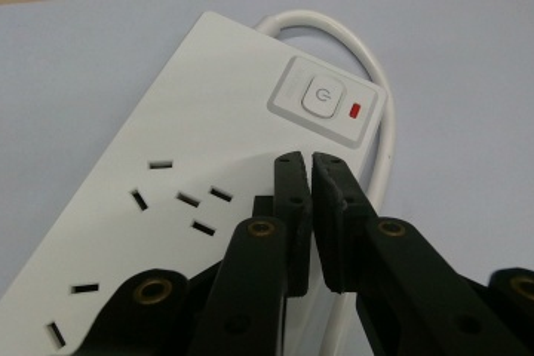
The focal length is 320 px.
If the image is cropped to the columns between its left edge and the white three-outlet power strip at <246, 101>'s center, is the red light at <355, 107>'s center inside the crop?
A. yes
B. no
B
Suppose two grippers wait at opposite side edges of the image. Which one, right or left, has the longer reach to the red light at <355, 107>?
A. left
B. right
A
